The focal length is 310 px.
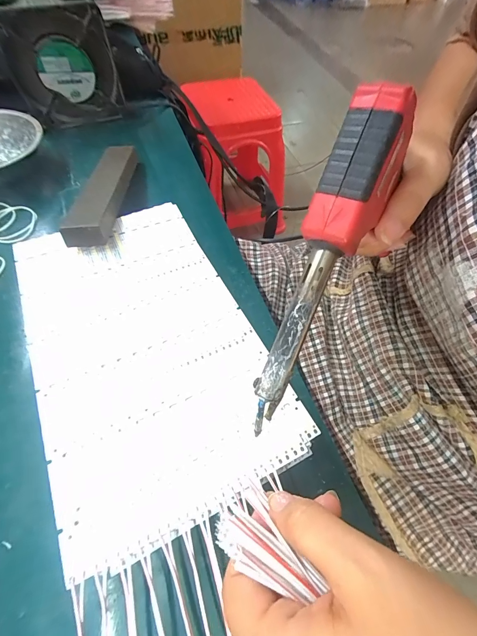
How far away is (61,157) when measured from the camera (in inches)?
15.77

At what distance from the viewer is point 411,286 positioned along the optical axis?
23.1 centimetres

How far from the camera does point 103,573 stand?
16.0 centimetres

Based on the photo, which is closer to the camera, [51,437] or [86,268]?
[51,437]

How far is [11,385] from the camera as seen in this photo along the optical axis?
24.5cm

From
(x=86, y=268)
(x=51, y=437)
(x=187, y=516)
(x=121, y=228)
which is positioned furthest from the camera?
(x=121, y=228)

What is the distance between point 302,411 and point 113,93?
0.46 metres

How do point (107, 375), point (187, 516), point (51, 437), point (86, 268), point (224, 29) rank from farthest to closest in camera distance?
1. point (224, 29)
2. point (86, 268)
3. point (107, 375)
4. point (51, 437)
5. point (187, 516)

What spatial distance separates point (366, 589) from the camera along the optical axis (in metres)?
0.10

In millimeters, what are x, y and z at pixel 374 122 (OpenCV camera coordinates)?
(64, -92, 141)

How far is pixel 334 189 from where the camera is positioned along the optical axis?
147mm

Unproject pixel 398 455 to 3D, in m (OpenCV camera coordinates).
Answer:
(0.141, 0.121, 0.261)

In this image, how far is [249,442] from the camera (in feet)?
0.64

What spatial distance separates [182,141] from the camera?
1.409 feet

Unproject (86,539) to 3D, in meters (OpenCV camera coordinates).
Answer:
(-0.080, 0.118, 0.169)

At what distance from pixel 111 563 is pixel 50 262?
22.3 centimetres

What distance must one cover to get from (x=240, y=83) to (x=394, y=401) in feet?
3.86

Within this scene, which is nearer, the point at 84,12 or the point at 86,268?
the point at 86,268

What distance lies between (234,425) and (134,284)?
14.0 cm

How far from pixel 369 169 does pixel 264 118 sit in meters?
0.99

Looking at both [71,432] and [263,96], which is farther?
[263,96]

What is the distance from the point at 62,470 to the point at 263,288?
26.4cm

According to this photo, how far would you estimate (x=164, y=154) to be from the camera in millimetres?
416
